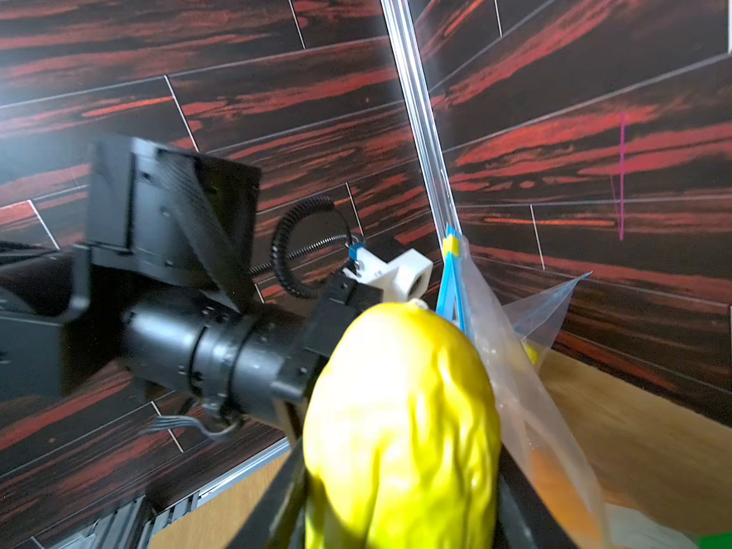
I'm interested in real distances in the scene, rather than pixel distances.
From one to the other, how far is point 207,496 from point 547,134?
0.770 m

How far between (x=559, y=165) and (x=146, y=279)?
0.473m

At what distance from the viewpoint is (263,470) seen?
21.00 inches

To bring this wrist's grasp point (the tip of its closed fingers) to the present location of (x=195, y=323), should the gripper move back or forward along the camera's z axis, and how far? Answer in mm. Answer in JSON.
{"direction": "forward", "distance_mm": 64}

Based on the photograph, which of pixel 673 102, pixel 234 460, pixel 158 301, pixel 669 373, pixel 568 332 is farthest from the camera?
pixel 234 460

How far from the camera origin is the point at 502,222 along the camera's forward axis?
55.5 centimetres

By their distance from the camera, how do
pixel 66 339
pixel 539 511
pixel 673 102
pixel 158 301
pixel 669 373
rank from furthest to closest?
pixel 669 373 > pixel 673 102 > pixel 158 301 > pixel 66 339 > pixel 539 511

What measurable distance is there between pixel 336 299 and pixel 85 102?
0.570 m

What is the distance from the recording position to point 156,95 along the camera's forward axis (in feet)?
1.644

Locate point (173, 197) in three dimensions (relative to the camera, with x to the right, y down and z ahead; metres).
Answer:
(-0.087, -0.033, 0.145)

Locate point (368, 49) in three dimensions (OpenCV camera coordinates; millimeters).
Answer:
(8, -411, 599)

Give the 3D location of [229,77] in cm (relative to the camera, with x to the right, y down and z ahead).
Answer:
(-22.8, -30.9, 53.0)

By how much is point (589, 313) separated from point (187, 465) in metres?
0.752

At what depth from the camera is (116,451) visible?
561mm

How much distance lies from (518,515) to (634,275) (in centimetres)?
44.3

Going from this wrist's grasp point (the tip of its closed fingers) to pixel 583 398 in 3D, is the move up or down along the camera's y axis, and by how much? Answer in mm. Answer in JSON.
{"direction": "down", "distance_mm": 120}

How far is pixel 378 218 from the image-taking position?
0.658 metres

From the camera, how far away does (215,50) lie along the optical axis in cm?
51.8

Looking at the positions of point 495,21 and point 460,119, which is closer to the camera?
point 495,21

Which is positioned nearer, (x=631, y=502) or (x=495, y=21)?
(x=631, y=502)

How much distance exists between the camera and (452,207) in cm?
67.7

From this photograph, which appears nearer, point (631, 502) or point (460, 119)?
point (631, 502)

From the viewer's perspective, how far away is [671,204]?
1.005ft

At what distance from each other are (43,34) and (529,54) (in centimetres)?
66.0

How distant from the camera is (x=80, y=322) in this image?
0.484ft

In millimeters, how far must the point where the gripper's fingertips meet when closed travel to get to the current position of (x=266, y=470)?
534

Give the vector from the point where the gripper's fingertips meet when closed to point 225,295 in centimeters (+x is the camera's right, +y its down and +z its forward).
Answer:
(-7.6, -4.0, 6.3)
